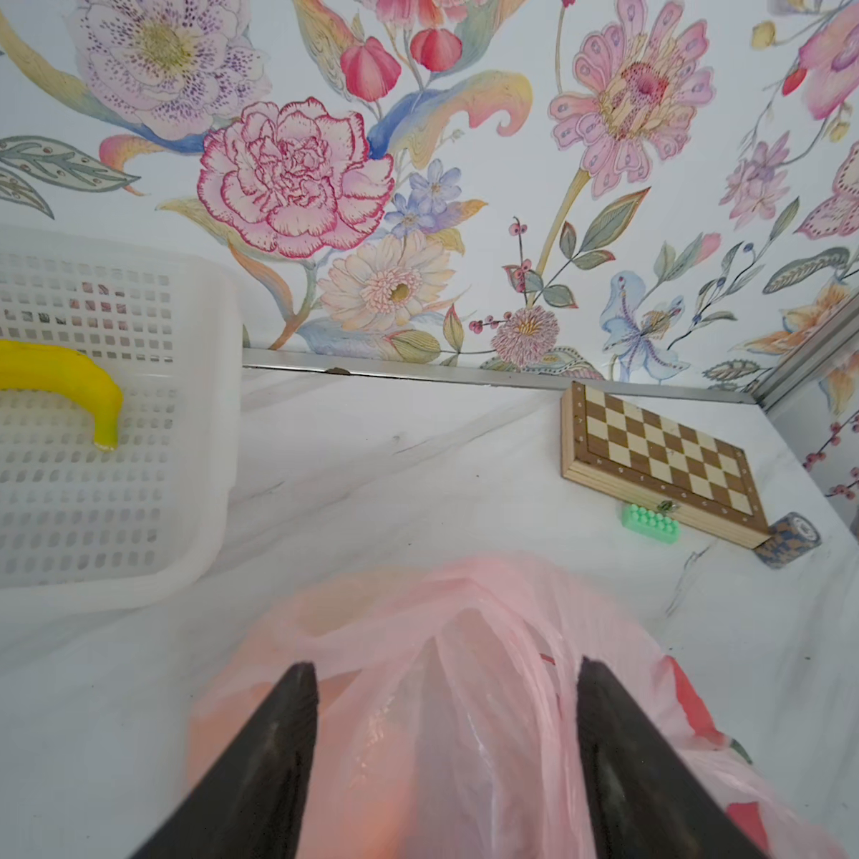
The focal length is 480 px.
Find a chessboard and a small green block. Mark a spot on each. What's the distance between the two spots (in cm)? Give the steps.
Chessboard: pixel (633, 454), depth ≈ 53.1 cm
Small green block: pixel (643, 520), depth ≈ 49.8 cm
Difference across the image ≈ 6.2 cm
Depth difference = 53.1 - 49.8 = 3.3 cm
Distance = √(difference across the image² + depth difference²) = √(6.2² + 3.3²) = 7.0 cm
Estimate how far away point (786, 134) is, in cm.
47.9
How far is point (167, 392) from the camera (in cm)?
41.7
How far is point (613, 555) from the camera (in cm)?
47.6
